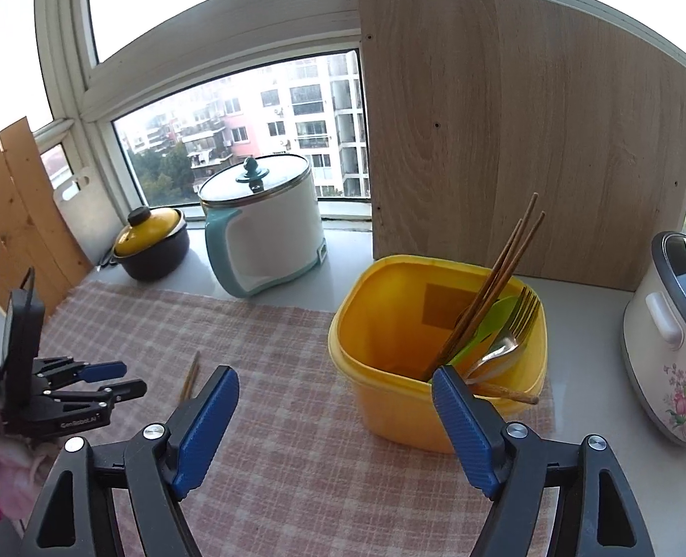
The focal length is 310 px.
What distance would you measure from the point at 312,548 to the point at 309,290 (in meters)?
0.330

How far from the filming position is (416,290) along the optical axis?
25.3 centimetres

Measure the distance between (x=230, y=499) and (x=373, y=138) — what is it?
0.446 meters

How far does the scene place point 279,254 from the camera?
0.407 m

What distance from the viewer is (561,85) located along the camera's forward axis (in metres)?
0.247

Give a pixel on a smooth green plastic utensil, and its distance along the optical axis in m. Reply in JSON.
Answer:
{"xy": [490, 320], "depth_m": 0.219}

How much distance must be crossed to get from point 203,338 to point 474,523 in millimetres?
385

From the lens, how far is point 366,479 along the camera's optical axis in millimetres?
231

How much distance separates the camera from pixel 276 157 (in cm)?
45.9

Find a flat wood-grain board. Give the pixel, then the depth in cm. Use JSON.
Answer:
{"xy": [514, 132], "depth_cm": 30.6}

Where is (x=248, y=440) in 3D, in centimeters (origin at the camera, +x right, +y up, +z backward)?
(-9.6, -16.4, -26.8)

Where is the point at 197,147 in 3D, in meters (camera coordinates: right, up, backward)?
(-0.313, 0.287, -0.564)

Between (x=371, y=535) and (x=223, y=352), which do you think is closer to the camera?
(x=371, y=535)

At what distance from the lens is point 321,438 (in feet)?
0.872

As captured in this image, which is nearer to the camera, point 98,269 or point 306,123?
point 306,123

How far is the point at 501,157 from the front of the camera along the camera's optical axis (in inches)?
12.97

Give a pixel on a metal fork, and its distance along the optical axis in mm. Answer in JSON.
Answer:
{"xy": [514, 325], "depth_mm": 206}

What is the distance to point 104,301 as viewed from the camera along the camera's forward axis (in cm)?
46.5

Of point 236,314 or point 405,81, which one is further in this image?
point 236,314

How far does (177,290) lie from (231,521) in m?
0.383

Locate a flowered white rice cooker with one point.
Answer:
(678, 349)
